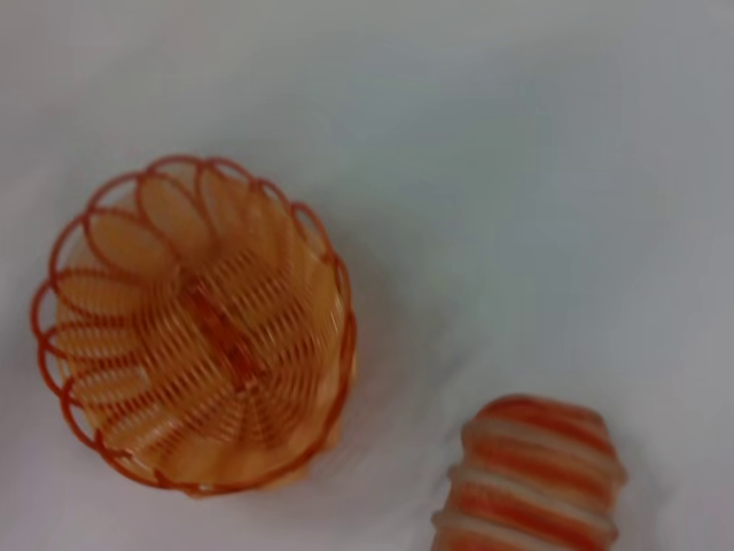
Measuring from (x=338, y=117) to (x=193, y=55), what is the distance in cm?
12.9

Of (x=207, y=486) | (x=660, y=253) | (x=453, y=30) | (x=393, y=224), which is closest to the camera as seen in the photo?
(x=207, y=486)

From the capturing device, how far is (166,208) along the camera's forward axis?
373 mm

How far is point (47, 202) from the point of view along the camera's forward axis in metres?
0.43

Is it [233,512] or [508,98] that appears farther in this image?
[508,98]

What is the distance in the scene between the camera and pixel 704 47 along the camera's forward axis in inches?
14.58

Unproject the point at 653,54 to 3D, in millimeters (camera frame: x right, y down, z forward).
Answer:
(150, -119, 376)

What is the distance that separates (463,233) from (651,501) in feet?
0.48

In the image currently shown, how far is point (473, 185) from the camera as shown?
362 mm

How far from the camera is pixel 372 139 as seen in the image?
395 millimetres

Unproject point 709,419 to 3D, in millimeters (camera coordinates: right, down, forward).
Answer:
(133, 57, 279)

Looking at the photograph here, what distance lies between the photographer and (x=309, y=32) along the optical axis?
0.45 meters

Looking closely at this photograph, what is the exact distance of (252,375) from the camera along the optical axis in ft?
1.06

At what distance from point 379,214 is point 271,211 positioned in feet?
0.20

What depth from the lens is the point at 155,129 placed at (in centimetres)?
44.2

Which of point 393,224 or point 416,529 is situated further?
point 393,224

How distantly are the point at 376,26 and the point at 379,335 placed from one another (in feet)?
0.70

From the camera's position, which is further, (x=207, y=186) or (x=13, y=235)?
(x=13, y=235)

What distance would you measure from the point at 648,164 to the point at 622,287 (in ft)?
0.23

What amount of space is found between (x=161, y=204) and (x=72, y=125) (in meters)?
0.14

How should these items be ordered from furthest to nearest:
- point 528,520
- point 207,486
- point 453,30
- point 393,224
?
point 453,30, point 393,224, point 207,486, point 528,520

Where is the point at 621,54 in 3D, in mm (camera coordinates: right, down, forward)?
(134, -121, 382)

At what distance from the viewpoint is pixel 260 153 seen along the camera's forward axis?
0.41 metres
